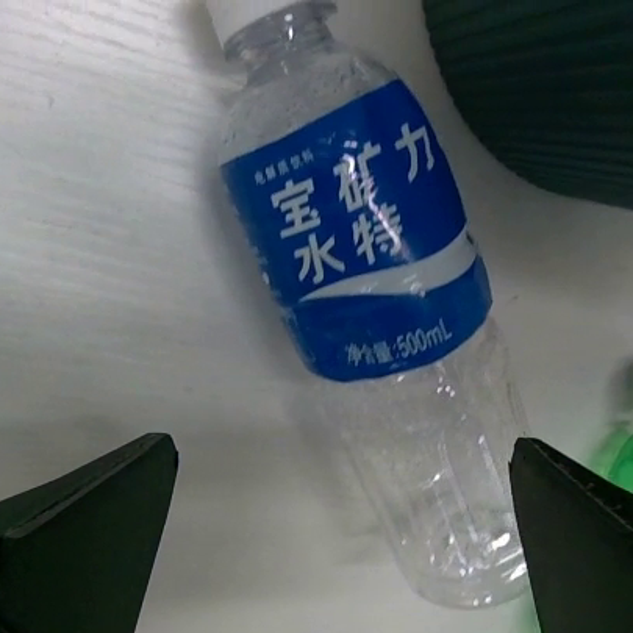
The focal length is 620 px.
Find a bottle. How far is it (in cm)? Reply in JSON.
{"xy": [339, 183], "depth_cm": 15.0}
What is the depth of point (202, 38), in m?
0.176
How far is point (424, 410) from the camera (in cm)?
18.3
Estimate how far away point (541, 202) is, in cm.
23.7
